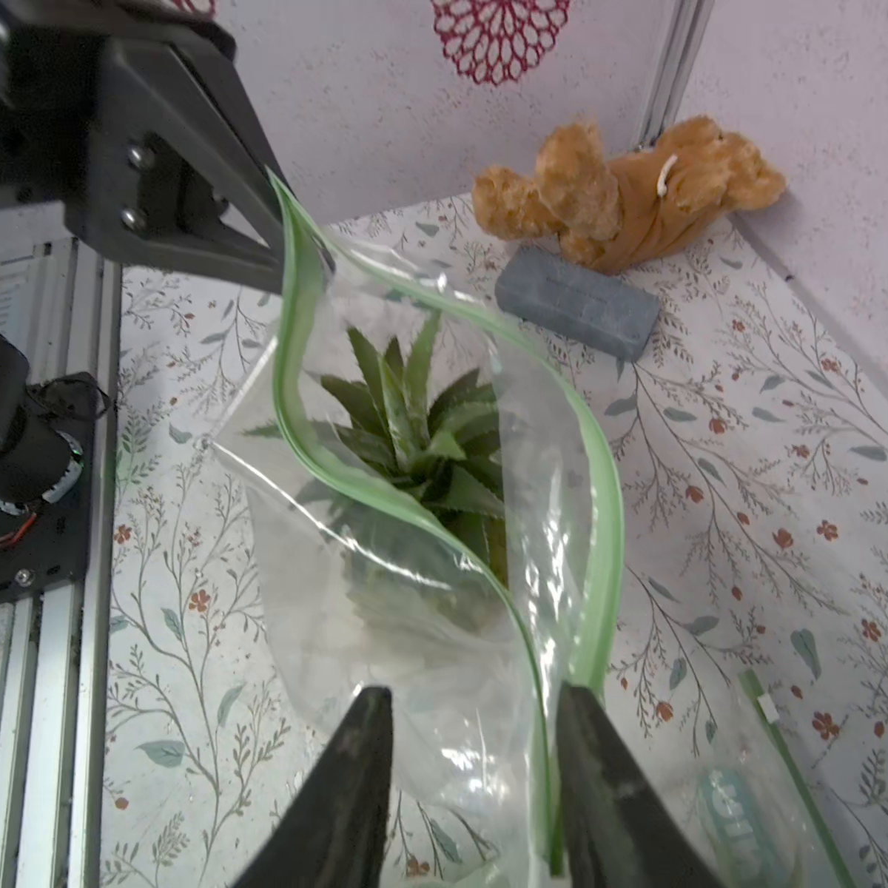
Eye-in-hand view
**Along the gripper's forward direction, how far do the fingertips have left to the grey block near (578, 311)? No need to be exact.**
About 0.43 m.

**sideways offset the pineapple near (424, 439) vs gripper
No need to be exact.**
I'd say 0.02 m left.

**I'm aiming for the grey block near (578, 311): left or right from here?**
Right for the grey block near (578, 311).

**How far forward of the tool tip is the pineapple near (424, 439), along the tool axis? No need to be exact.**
Estimated 0.12 m.

